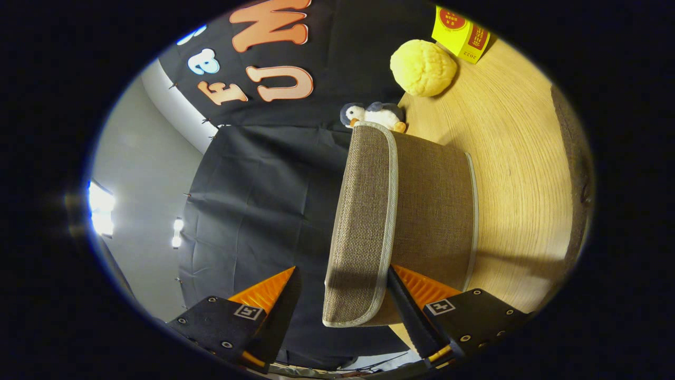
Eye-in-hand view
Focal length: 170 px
<question>Could you estimate how far the spot at pixel [222, 271] is from the camera?</question>
<answer>Roughly 74.6 centimetres from the viewpoint.</answer>
<question>whether the spot at pixel [464, 248] is farther from the viewer than the spot at pixel [420, 291]
Write 1 for yes and 0 for no.</question>
<answer>1</answer>
<question>Could you estimate how far the spot at pixel [456, 103] is from the camera?</question>
<answer>22.8 centimetres, roughly.</answer>
